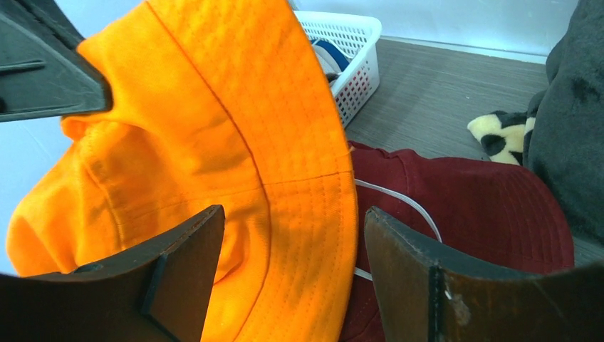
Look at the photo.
Input: Which of the white basket at x=351, y=31 and the orange hat at x=219, y=132 sits nearer to my fingertips?
Output: Looks like the orange hat.
Input: Right or left: which way to slide the gripper toward the maroon hat at x=491, y=206?
Output: Right, judging by the image.
Input: Quick check: fingertips to the maroon hat at x=491, y=206, along the approach axis, how far? Report lengths in centimeters.
Output: About 2.3 cm.
